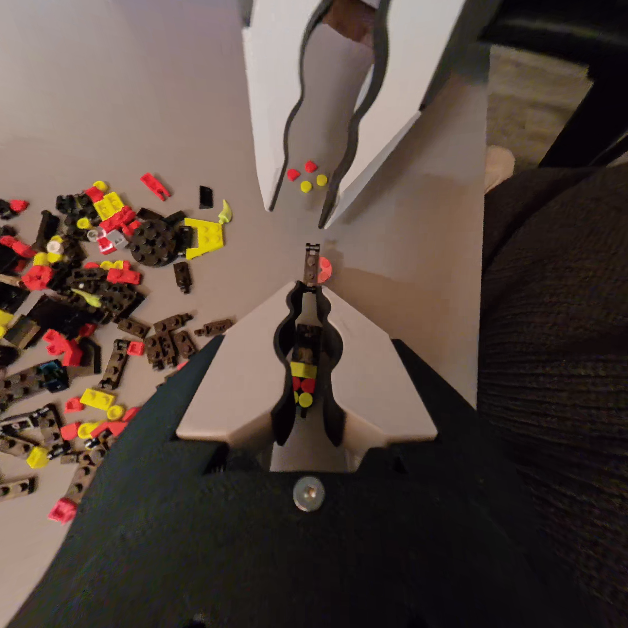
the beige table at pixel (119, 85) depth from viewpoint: 21 centimetres
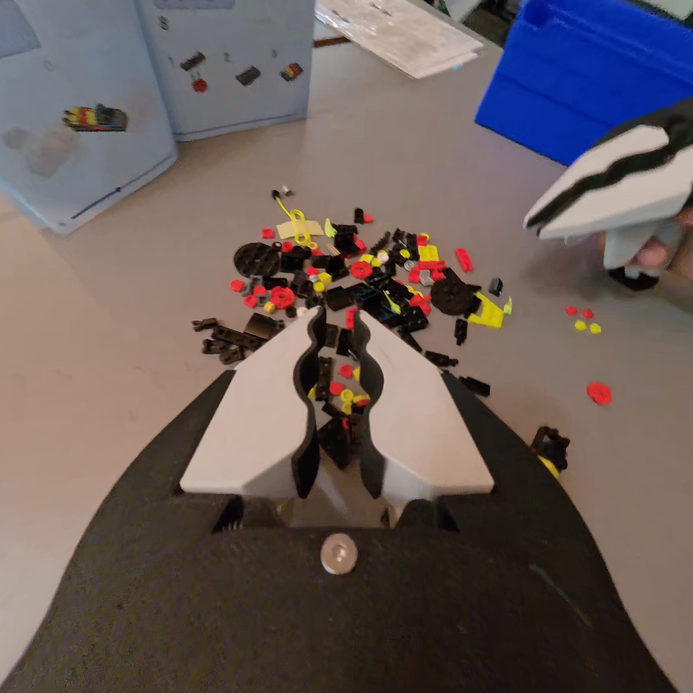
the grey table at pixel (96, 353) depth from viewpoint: 17 centimetres
